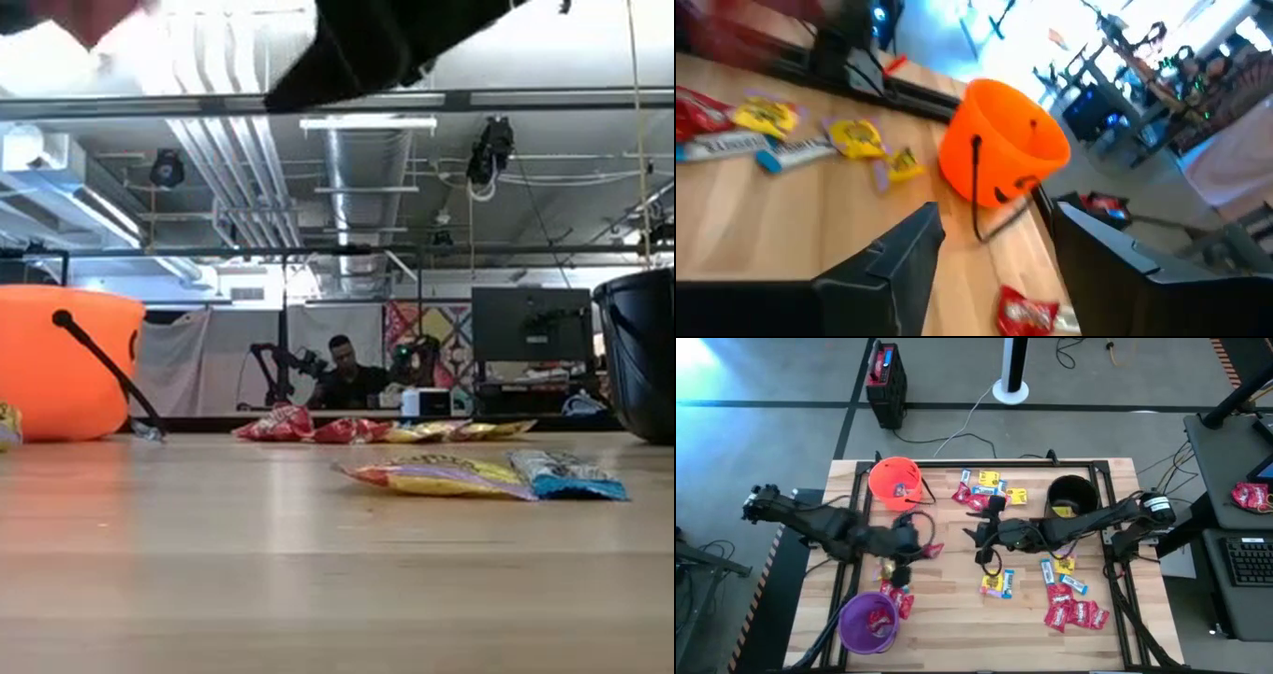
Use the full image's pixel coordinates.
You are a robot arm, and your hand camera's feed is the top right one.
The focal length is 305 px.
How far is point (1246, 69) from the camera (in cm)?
356.1
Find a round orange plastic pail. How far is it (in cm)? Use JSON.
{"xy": [1002, 140], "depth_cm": 35.8}
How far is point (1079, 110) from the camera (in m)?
3.376
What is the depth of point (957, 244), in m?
0.397
